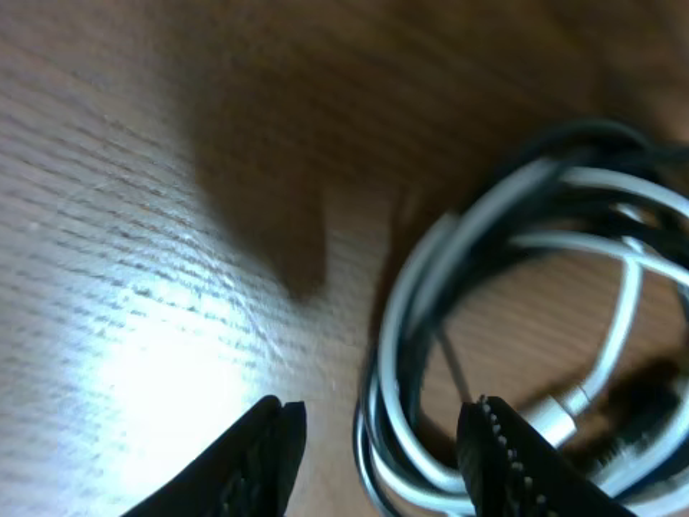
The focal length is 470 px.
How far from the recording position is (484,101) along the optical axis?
10.0 centimetres

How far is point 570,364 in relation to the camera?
13.2 cm

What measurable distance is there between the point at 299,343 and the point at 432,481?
0.184 feet

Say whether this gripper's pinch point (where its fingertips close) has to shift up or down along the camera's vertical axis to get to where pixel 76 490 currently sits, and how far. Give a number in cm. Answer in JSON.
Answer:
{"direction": "down", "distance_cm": 2.7}

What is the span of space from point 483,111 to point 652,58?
4.2 centimetres

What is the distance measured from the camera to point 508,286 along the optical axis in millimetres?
119

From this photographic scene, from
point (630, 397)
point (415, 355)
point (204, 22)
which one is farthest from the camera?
point (630, 397)

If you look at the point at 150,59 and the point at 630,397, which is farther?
the point at 630,397

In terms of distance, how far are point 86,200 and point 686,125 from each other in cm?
13.8

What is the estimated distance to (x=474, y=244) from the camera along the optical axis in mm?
101

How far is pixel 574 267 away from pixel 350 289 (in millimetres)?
60

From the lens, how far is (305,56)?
0.092m

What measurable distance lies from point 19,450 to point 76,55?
0.095 m

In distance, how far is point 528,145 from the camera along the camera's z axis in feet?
0.342

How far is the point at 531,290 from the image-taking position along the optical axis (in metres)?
0.120

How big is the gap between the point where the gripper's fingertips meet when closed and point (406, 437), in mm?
28

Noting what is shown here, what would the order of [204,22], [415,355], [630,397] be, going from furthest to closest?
[630,397]
[415,355]
[204,22]

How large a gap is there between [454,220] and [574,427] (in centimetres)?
8.5

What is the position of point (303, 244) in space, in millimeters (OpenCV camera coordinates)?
(-9, -3, 108)

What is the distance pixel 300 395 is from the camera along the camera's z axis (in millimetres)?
124

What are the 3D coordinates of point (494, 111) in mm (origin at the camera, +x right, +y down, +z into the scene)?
(33, -33, 101)

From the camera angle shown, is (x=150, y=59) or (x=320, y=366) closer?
(x=150, y=59)

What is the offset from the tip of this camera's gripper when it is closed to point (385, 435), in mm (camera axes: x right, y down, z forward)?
(4, 14, 29)

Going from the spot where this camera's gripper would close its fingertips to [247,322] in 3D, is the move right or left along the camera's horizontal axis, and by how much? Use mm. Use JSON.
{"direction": "left", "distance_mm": 30}

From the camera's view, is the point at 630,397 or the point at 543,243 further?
the point at 630,397

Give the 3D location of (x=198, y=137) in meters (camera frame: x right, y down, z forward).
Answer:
(-0.029, -0.024, 0.096)

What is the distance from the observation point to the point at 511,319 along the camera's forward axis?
12.3 centimetres
